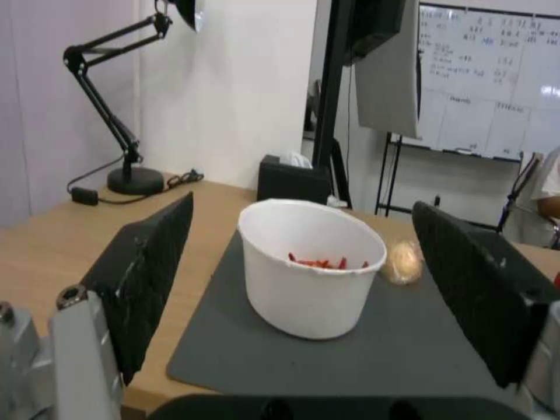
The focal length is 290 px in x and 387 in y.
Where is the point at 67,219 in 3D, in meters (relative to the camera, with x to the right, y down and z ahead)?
(-0.435, 0.015, 0.573)

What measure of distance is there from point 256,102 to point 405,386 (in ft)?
2.32

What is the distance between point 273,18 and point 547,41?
306.0 centimetres

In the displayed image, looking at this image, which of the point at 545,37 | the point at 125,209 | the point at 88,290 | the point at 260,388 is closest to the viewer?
the point at 88,290

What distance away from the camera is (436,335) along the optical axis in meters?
0.43

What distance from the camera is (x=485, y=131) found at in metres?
2.78

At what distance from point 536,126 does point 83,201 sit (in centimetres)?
368.0

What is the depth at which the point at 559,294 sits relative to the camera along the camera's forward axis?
7.1 centimetres

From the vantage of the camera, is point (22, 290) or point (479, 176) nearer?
point (22, 290)

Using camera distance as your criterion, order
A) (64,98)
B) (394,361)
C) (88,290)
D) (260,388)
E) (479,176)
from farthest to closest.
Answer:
(479,176)
(64,98)
(394,361)
(260,388)
(88,290)

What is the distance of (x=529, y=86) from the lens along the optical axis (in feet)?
8.67

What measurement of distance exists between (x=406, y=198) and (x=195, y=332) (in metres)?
3.19

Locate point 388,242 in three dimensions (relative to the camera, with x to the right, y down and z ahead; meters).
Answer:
(0.280, 0.062, 0.726)

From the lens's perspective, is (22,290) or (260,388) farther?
(22,290)

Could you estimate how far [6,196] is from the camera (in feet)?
3.24

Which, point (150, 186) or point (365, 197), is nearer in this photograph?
point (150, 186)

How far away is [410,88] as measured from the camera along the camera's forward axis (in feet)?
5.55

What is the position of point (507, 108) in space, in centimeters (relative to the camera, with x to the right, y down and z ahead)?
(220.3, -73.8, 270.7)

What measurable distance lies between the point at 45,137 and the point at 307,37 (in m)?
0.90

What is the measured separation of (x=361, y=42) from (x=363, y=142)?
2.26 meters

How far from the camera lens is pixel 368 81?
193.1cm

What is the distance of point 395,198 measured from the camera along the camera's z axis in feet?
10.37

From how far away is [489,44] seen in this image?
8.478ft
